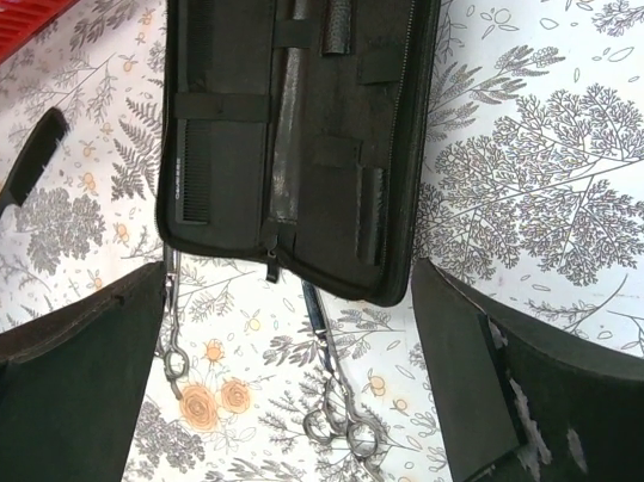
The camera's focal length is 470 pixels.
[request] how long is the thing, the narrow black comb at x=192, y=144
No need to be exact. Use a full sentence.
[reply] Measured along its longest side, the narrow black comb at x=192, y=144 is about 3 inches.
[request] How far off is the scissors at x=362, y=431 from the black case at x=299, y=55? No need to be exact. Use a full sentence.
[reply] The black case at x=299, y=55 and the scissors at x=362, y=431 sit about 10 inches from each other.
